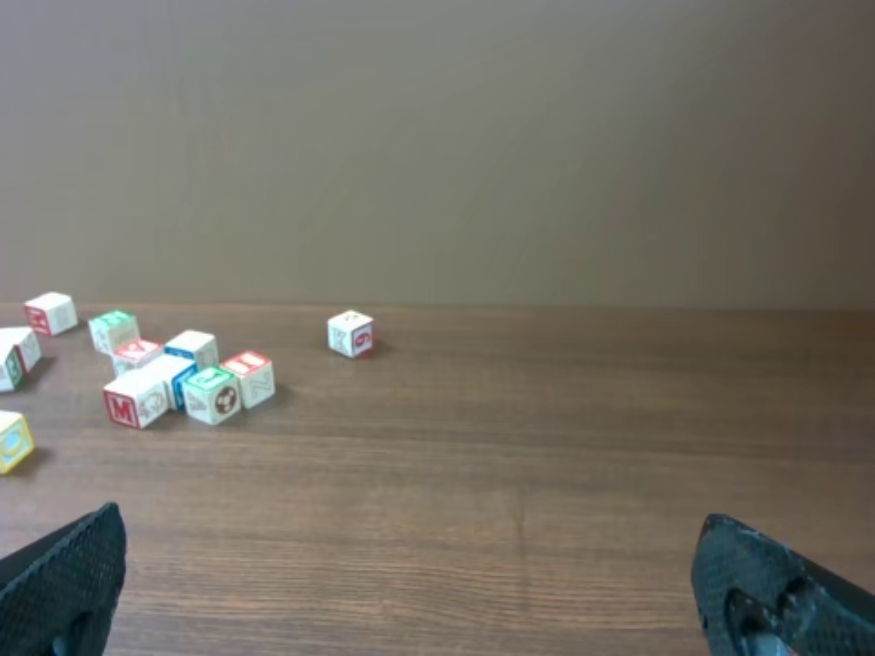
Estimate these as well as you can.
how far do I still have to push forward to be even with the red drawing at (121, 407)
291 millimetres
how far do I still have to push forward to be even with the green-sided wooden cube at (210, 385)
300 millimetres
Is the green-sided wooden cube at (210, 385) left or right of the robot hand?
left
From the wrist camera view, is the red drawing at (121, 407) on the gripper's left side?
yes
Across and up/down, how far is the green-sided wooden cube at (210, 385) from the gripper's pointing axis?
left 147 millimetres, down 146 millimetres
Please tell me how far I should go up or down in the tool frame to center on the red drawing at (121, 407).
down 160 millimetres
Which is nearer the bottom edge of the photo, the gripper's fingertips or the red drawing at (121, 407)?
the gripper's fingertips
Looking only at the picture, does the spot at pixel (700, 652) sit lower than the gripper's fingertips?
yes
